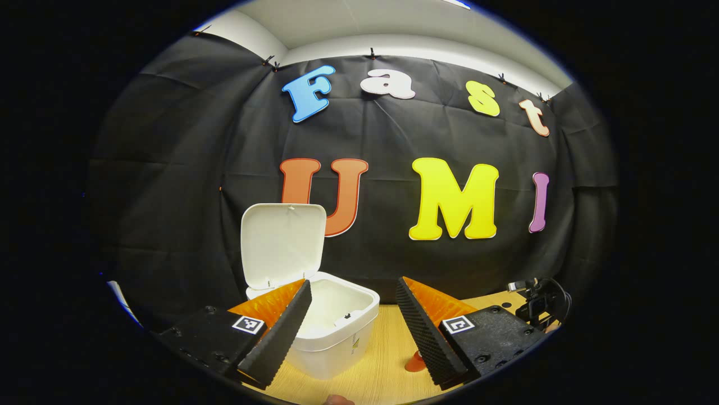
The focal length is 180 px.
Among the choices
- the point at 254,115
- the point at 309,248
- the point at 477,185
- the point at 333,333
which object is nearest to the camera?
the point at 333,333

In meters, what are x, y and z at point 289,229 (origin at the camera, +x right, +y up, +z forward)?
(-0.122, -0.047, 0.296)

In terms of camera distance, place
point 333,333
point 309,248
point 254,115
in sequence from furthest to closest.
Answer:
1. point 254,115
2. point 309,248
3. point 333,333

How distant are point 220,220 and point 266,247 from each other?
1.541ft

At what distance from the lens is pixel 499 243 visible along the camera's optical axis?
0.492 m

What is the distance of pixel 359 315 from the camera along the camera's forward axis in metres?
0.220

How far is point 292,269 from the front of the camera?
30.8 centimetres

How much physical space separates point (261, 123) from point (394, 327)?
39.13 inches

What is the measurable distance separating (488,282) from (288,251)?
2.477 ft

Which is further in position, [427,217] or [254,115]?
[254,115]

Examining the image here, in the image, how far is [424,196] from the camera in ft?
1.685

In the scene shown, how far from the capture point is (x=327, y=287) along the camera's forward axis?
349 millimetres

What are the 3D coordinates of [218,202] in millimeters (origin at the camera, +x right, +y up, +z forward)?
(-534, 14, 528)

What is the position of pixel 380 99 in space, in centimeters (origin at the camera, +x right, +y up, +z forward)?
(8.2, 45.2, 56.6)

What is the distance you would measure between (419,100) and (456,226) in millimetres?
540

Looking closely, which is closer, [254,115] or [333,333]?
[333,333]

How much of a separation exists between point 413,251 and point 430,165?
307 millimetres

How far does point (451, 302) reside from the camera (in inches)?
3.44

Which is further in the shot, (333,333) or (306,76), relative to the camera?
(306,76)

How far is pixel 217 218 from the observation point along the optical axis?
1.711 ft

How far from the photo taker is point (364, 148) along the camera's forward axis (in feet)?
1.856

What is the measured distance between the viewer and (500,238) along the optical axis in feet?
1.607

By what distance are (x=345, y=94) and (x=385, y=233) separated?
614 millimetres
